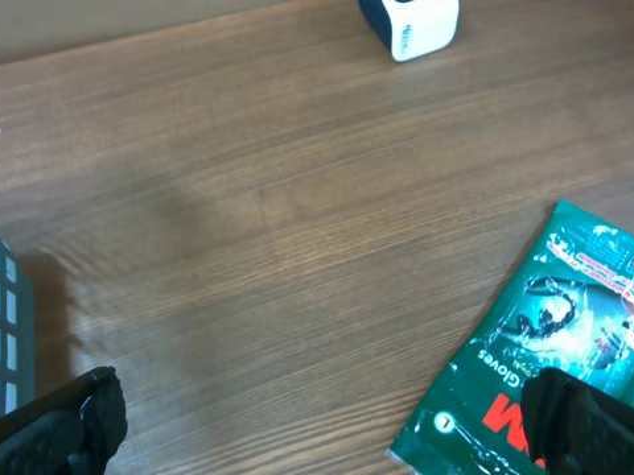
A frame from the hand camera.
L/R of the green foil pouch @ <585, 317> w.r.t. gripper ... right
